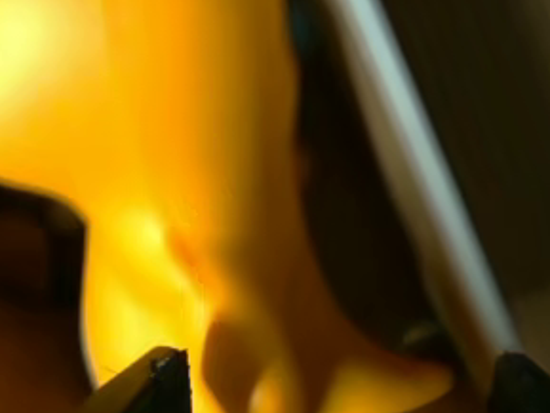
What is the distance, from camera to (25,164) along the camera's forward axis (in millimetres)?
113

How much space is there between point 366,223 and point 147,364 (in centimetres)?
11.4

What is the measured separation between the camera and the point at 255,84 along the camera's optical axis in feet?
0.37

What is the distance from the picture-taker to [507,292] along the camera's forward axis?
0.655 ft

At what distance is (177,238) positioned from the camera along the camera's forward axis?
0.366 feet

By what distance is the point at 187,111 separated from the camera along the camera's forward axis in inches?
4.24

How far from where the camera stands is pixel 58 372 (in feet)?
0.52

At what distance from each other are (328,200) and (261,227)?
7.8cm

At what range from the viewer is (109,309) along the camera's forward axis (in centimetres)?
12.8

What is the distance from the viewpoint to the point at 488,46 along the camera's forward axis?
188 millimetres

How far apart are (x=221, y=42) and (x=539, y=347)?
156mm

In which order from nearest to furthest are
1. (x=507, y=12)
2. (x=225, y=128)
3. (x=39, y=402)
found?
1. (x=225, y=128)
2. (x=39, y=402)
3. (x=507, y=12)

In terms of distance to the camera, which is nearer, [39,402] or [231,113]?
[231,113]

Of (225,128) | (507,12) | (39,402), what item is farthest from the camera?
(507,12)

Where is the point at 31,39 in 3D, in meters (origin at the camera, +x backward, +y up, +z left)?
(-0.104, 0.028, 0.040)

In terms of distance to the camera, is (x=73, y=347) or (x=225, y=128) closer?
(x=225, y=128)

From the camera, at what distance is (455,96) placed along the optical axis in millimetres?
191

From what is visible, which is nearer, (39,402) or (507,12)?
(39,402)

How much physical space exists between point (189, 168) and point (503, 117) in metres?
0.12

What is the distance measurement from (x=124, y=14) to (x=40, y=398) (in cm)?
9.4

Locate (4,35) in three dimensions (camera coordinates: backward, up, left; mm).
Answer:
(-105, 28, 44)

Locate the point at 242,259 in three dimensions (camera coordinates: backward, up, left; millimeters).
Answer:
(-116, -10, 6)
